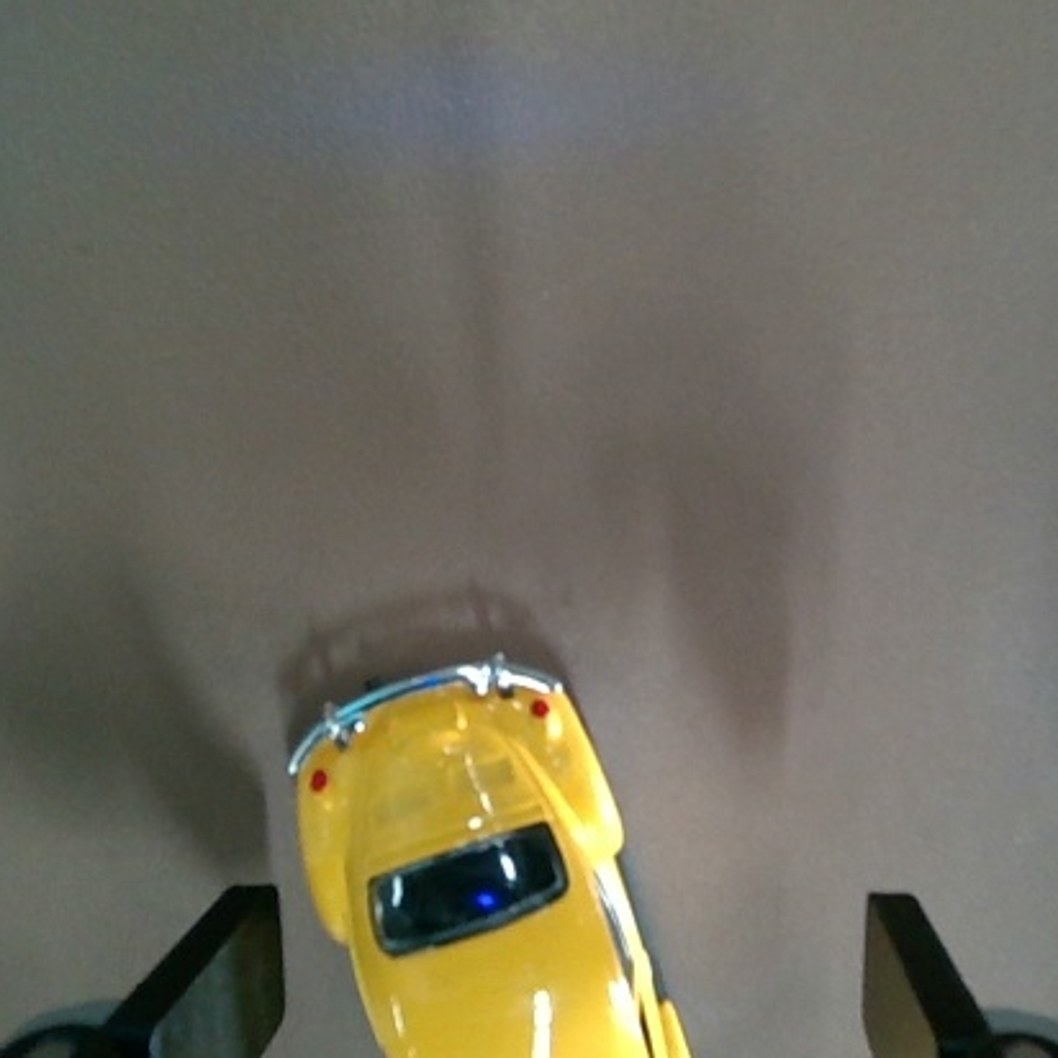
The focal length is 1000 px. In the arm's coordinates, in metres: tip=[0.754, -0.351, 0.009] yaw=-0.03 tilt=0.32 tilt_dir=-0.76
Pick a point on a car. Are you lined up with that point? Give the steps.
Car: at (494, 951)
Where the gripper would land: (583, 915)
Error right in the image ~ -0.017 m
Error up in the image ~ 0.018 m (measured in the arm's xy plane; from this camera angle, the point appears below the landing spot)
Image right, in the arm's axes = (cos(yaw), sin(yaw)) = (cos(-0.03), sin(-0.03)) = (1.000, -0.030)
Image up, in the arm's axes = (-sin(yaw), cos(yaw)) = (0.030, 1.000)
Move = error right * image right + error up * image up = -0.017 * (1.000, -0.030) + 0.018 * (0.030, 1.000) = (-0.016, 0.019) m
Target = tip + move = (0.754, -0.351) + (-0.016, 0.019) = (0.738, -0.332) m
Length of the move = sqrt((-0.016)**2 + 0.019**2) = 0.025 m
Lined up (within 0.02 m)? 0.025 >= 0.02, so no
